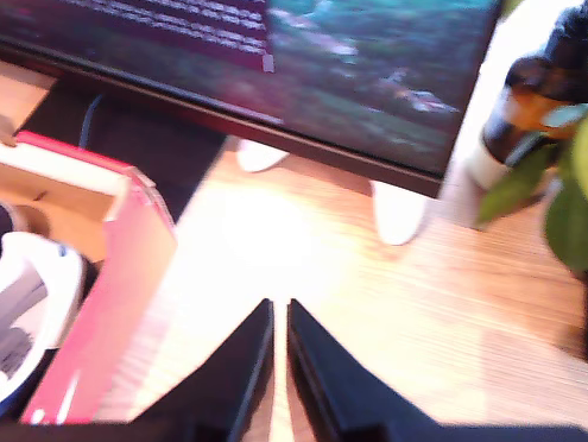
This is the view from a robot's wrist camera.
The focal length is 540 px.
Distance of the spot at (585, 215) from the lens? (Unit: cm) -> The distance from the camera to the spot at (585, 215) is 27.5 cm.
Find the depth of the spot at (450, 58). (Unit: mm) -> The distance between the lens and the spot at (450, 58) is 232 mm.
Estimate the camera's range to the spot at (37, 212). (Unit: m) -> The spot at (37, 212) appears at a camera distance of 0.446 m.
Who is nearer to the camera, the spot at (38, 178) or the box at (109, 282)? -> In the depth comparison of the spot at (38, 178) and the box at (109, 282), the closer one is the box at (109, 282).
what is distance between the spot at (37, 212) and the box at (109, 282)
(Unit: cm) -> The estimated distance from the box at (109, 282) to the spot at (37, 212) is 16.1 cm.
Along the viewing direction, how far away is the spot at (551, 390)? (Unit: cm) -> The camera sees the spot at (551, 390) at a depth of 36.2 cm.
